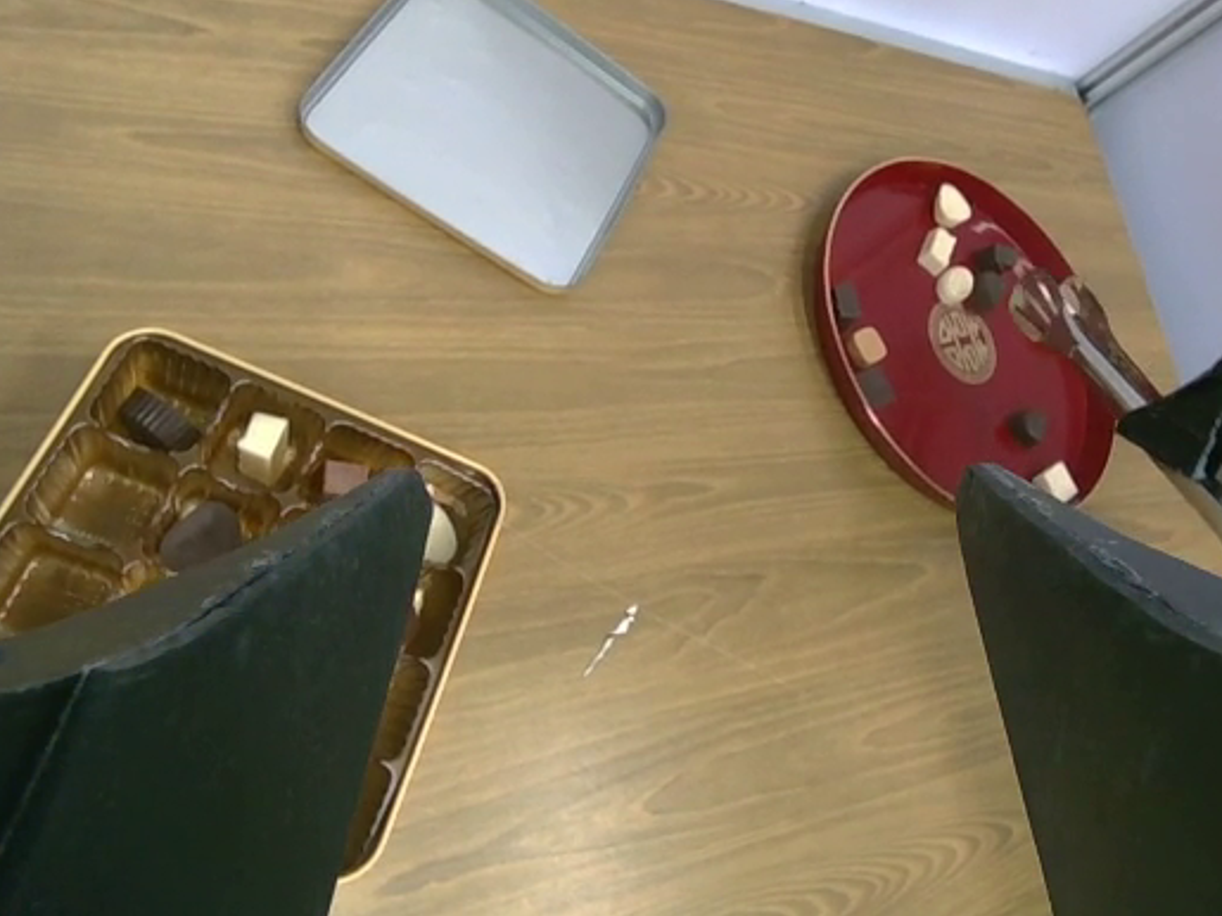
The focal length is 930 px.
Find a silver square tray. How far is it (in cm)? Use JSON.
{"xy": [466, 103], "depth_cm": 57.6}
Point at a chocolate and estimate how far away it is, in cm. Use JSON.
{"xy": [155, 423], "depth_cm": 39.9}
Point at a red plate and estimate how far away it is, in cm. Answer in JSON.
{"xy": [962, 369], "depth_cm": 71.5}
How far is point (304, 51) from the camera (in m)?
0.53
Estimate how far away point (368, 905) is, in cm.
40.2
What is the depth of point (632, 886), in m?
0.46
